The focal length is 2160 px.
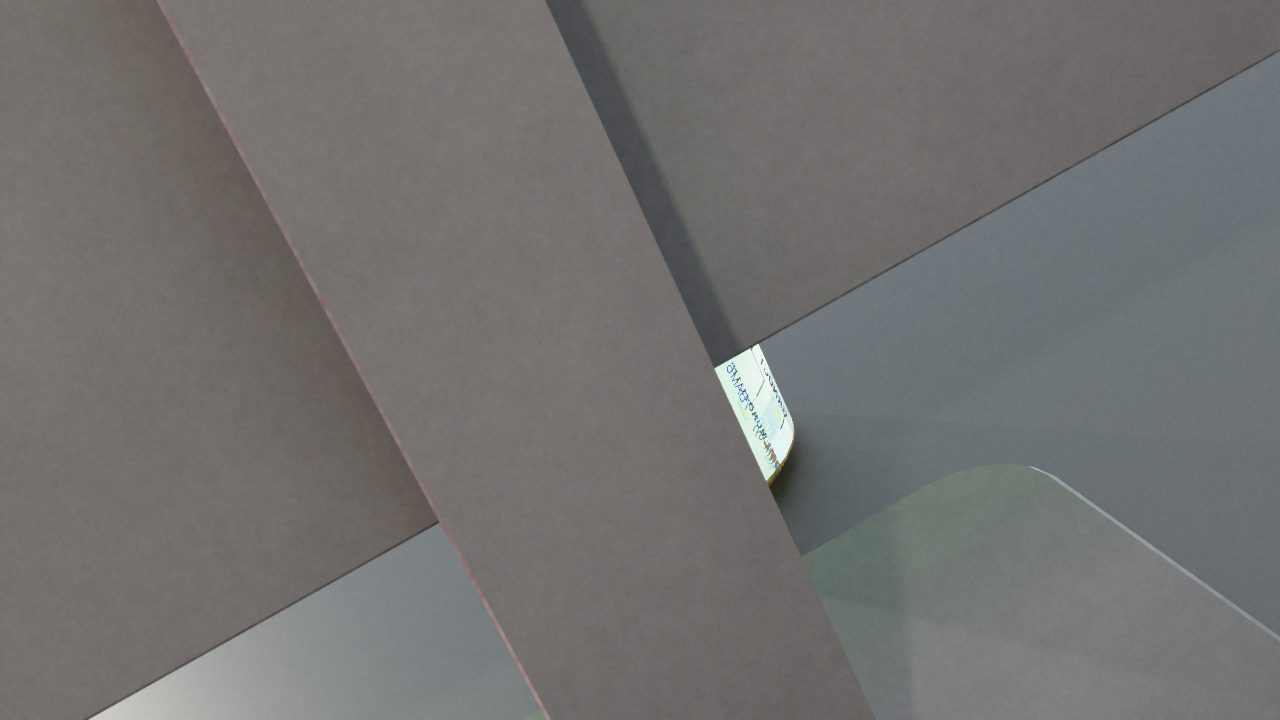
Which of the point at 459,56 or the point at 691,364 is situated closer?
the point at 459,56

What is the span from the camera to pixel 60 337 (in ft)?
1.220

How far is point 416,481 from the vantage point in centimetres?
40.1

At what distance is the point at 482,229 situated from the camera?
14.26 inches

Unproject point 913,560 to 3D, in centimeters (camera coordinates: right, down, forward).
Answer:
(6.5, 4.8, 51.3)

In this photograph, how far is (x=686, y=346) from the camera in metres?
0.381

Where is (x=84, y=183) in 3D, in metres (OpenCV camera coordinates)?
(-0.094, -0.030, 0.365)

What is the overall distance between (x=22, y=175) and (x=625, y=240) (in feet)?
0.335

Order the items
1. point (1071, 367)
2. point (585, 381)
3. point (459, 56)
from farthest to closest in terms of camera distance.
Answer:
point (1071, 367) > point (585, 381) > point (459, 56)

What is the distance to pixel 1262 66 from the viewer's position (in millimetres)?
694

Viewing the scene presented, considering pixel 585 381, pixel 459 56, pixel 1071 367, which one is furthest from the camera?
pixel 1071 367

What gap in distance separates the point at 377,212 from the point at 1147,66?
0.162 m

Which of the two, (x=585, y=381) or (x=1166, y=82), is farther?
(x=1166, y=82)

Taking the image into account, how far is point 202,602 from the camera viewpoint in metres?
0.395

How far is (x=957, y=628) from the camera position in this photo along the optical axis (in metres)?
0.483

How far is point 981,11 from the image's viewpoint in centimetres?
40.9

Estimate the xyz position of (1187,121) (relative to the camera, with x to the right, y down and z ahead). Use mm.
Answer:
(173, -75, 682)

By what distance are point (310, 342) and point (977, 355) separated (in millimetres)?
269

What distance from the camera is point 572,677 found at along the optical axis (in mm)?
394

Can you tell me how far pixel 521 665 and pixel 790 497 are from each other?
8.00 inches

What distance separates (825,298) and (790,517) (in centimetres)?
16.6

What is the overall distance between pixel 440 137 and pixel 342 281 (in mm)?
29

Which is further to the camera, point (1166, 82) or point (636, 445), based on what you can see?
point (1166, 82)
